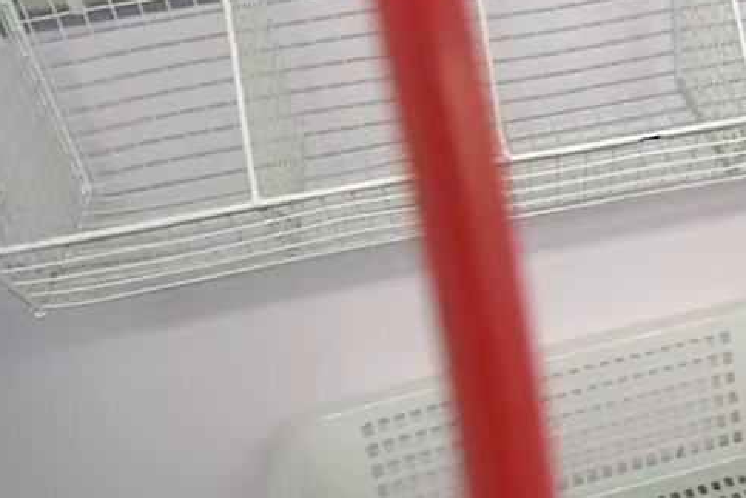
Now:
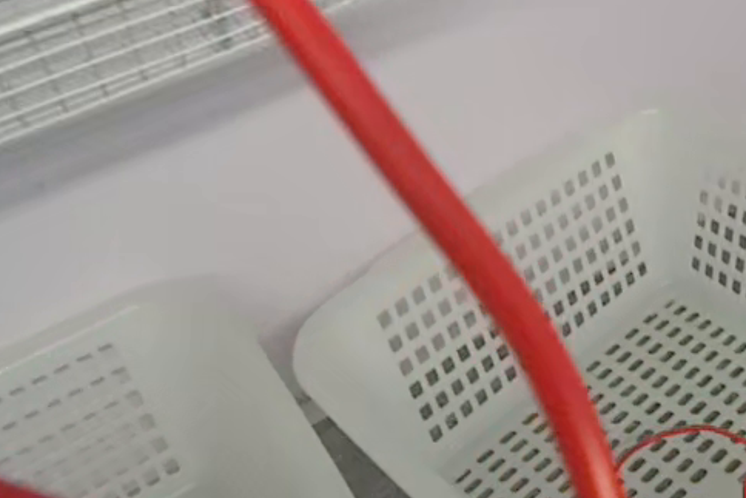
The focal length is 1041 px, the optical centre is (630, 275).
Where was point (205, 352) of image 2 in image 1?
out of view
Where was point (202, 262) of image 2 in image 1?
out of view
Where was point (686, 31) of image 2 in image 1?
out of view
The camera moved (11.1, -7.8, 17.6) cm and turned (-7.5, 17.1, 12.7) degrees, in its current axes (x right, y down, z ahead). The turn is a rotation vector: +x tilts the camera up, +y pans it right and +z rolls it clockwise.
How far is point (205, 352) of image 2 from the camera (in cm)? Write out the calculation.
Same point in image 1: out of view, so can't triangulate
Depth ≈ 50.6 cm
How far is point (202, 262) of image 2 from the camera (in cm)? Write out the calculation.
Same point in image 1: out of view, so can't triangulate
Depth ≈ 55.1 cm
